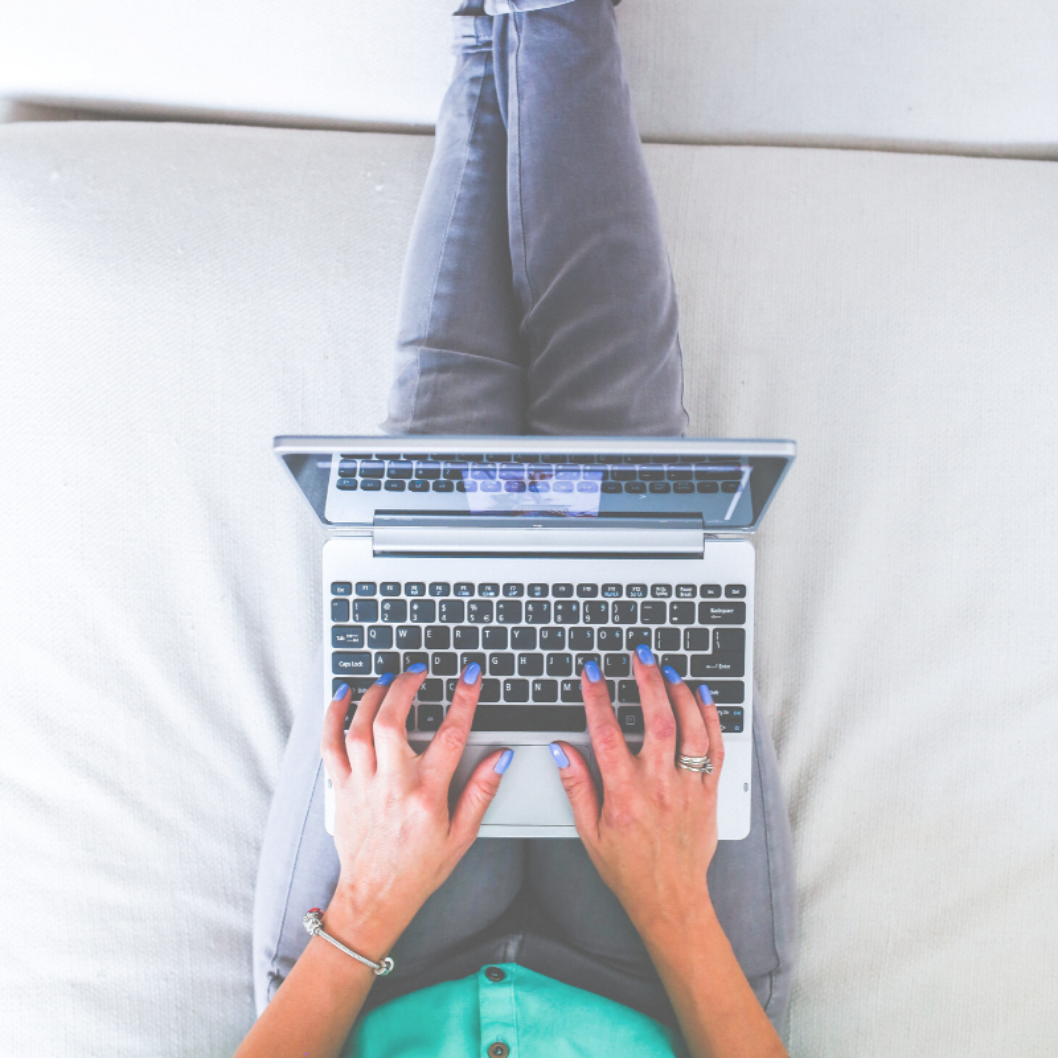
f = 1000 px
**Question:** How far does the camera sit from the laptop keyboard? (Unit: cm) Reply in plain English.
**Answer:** In camera coordinates, the laptop keyboard has a depth of 59.8 cm.

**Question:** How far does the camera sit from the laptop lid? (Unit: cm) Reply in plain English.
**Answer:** In camera coordinates, the laptop lid has a depth of 57.2 cm.

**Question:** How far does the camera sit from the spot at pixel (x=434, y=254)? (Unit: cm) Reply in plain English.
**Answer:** In camera coordinates, the spot at pixel (x=434, y=254) has a depth of 66.1 cm.

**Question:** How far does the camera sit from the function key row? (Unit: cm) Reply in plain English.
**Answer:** In camera coordinates, the function key row has a depth of 59.7 cm.

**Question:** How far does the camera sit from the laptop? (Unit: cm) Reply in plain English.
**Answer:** In camera coordinates, the laptop has a depth of 59.7 cm.

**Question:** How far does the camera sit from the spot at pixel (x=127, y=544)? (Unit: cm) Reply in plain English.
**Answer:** In camera coordinates, the spot at pixel (x=127, y=544) has a depth of 69.3 cm.

